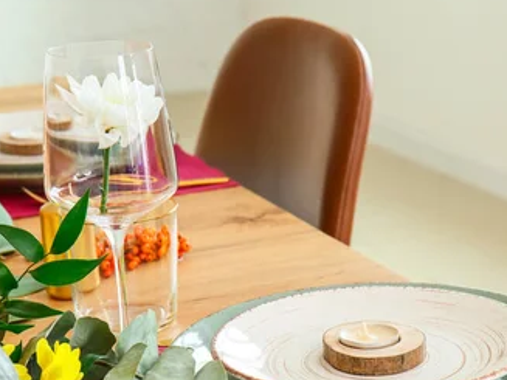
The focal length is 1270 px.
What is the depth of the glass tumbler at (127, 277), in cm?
110.3
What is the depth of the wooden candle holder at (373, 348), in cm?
91.4
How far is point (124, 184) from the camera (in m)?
0.953
